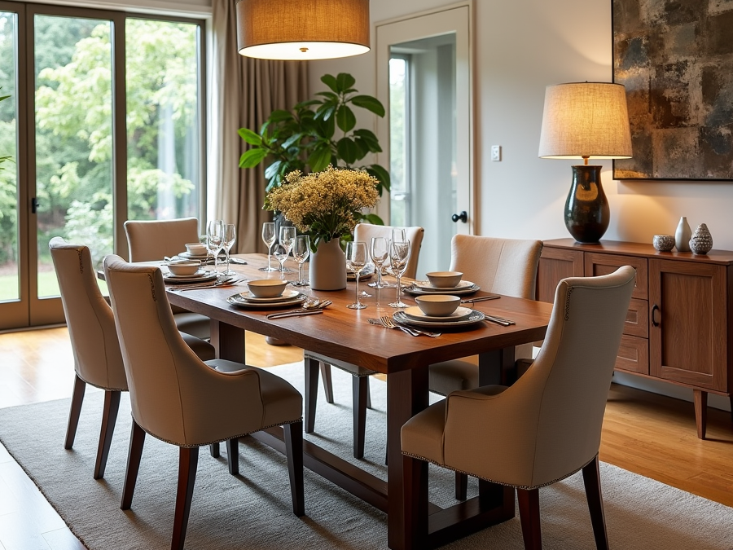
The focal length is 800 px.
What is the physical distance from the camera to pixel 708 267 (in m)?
3.51

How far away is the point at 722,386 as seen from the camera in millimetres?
3499

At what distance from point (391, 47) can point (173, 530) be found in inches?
164

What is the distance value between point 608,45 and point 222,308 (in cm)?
273

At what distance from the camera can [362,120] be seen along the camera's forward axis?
6.26 m

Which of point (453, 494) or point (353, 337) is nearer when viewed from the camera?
point (353, 337)

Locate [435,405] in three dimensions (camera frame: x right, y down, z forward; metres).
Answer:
(0.21, 0.40, 2.48)

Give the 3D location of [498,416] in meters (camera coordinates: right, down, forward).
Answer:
(0.35, 0.38, 2.16)

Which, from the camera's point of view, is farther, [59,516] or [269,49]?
[269,49]

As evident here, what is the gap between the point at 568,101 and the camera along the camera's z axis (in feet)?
13.1

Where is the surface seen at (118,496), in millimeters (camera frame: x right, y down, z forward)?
(-906, 809, 2943)

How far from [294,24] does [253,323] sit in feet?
3.75

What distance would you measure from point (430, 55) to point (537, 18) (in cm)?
98

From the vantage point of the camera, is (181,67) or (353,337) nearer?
(353,337)

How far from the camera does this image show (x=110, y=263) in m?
2.53

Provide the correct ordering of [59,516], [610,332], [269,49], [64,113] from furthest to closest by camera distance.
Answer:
1. [64,113]
2. [269,49]
3. [59,516]
4. [610,332]

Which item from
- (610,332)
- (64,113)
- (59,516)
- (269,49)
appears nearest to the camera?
(610,332)

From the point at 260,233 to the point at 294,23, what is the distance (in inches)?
159

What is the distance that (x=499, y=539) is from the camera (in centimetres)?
259

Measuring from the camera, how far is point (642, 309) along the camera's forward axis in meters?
3.77

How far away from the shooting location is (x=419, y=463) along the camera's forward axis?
241 cm

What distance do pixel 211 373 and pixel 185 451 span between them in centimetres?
27

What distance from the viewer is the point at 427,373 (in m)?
2.49
